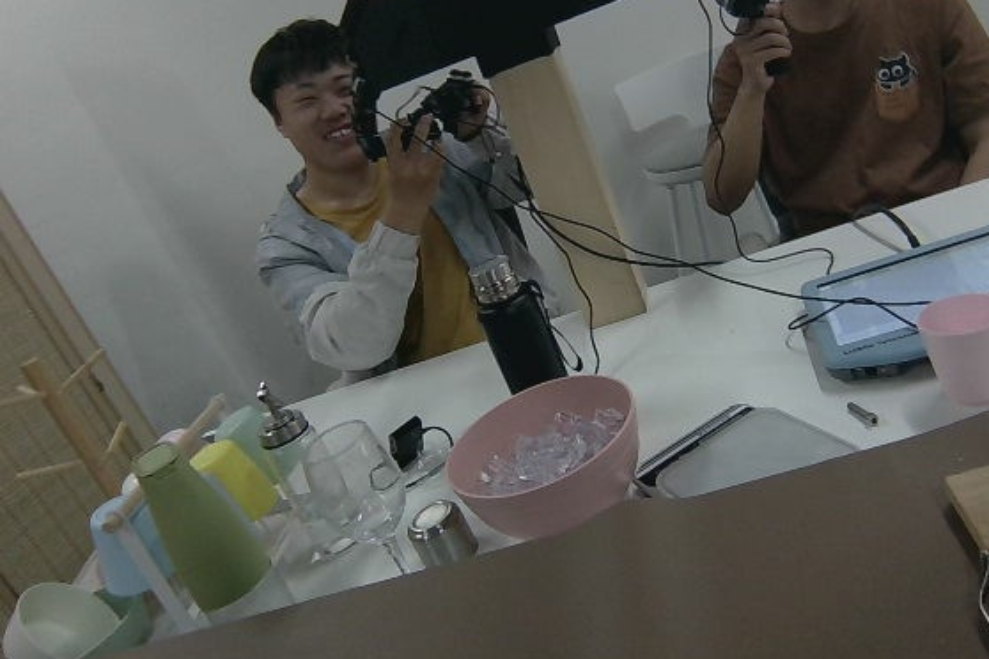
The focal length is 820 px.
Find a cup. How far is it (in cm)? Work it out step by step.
Position in the image: (963, 328)
Edges: (961, 295), (967, 405)
Size in the image = sqrt((967 - 961)**2 + (405 - 295)**2) = 110 px
Real size ~ 10.2 cm
Distance from the camera = focal length * real size / size in the image = 820 * 10.2 / 110 = 76.0 cm
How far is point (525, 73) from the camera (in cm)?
109.7
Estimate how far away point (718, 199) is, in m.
1.453
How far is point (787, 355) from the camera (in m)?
0.957
